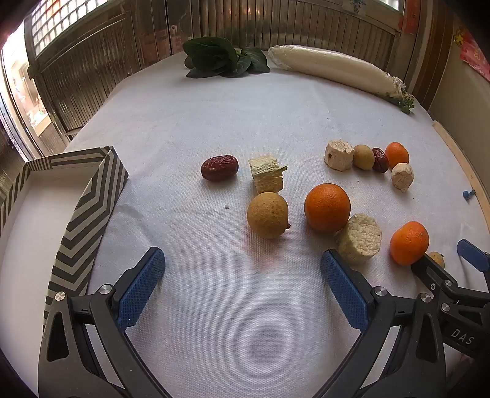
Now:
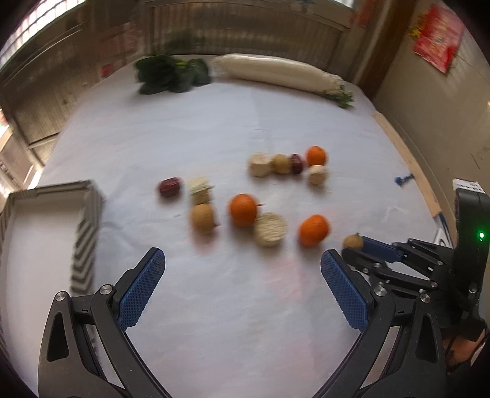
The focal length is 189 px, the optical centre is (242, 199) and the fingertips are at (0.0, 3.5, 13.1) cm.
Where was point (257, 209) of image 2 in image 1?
[350, 206]
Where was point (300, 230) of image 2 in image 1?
[393, 243]
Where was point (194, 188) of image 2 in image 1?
[259, 167]
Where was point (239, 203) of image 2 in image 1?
[324, 196]
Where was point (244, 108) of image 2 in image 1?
[309, 97]
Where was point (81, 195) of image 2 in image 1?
[97, 166]
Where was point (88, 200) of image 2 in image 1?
[101, 170]
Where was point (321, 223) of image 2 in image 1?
[422, 233]
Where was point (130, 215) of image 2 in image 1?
[157, 200]
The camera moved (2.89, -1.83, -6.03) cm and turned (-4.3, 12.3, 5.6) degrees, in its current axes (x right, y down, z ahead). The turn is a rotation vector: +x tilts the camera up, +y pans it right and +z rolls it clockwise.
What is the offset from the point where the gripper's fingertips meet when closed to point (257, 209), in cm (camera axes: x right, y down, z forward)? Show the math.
In image 1: (350, 206)
Lens distortion: too large to triangulate
Estimated depth ≈ 17.8 cm
Right of the camera = (x - centre x) * depth / focal length = (257 - 242) * 17.8 / 189 = 1.4 cm
Down from the camera = (y - centre y) * depth / focal length = (209 - 199) * 17.8 / 189 = 0.9 cm
Offset = (right, down, depth) - fingertips = (1.4, 0.9, 17.8) - (0.0, 3.5, 13.1) = (1.4, -2.6, 4.7) cm
Between the fingers? no
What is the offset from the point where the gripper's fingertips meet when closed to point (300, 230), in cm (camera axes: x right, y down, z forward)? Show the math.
In image 1: (393, 243)
Lens distortion: too large to triangulate
Estimated depth ≈ 18.0 cm
Right of the camera ≈ 5.7 cm
Down from the camera ≈ 3.1 cm
Offset = (right, down, depth) - fingertips = (5.7, 3.1, 18.0) - (0.0, 3.5, 13.1) = (5.7, -0.4, 4.9) cm
Between the fingers? no
